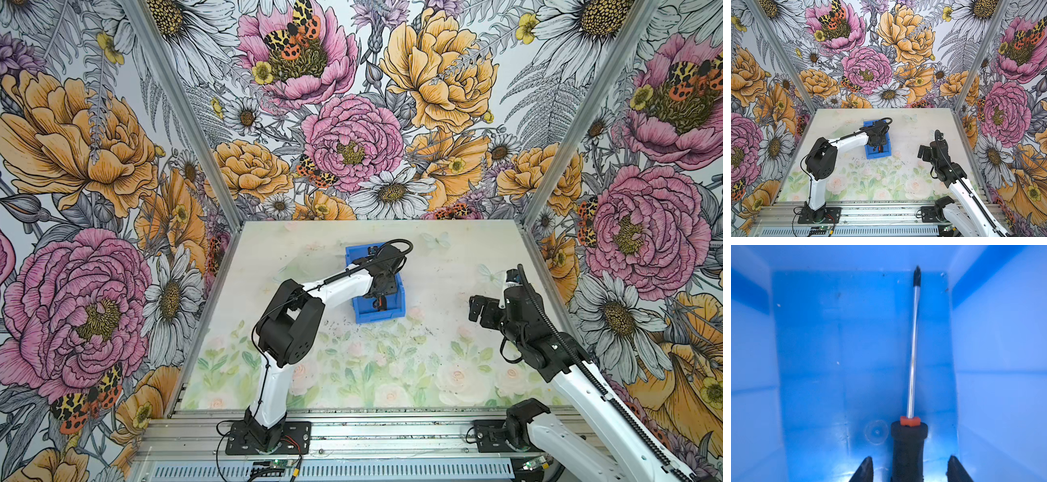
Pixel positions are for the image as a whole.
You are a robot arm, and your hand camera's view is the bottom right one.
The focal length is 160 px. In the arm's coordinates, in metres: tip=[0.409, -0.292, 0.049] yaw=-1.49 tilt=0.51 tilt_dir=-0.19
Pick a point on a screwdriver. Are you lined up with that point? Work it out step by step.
Screwdriver: at (911, 395)
Spot straight below the gripper: (908, 462)
Offset right in the image ≈ 0.005 m
Offset up in the image ≈ 0.037 m
Image right, in the arm's axes = (cos(yaw), sin(yaw)) = (cos(-1.49), sin(-1.49)) = (0.081, -0.997)
Image up, in the arm's axes = (-sin(yaw), cos(yaw)) = (0.997, 0.081)
Move = offset right · image right + offset up · image up = 0.005 · (0.081, -0.997) + 0.037 · (0.997, 0.081) = (0.037, -0.002) m
New position = tip + move = (0.409, -0.292) + (0.037, -0.002) = (0.446, -0.294) m
Distance to move = √(0.037² + (-0.002)²) = 0.037 m
Lined up (within 0.02 m)? 0.037 ≥ 0.02, so no
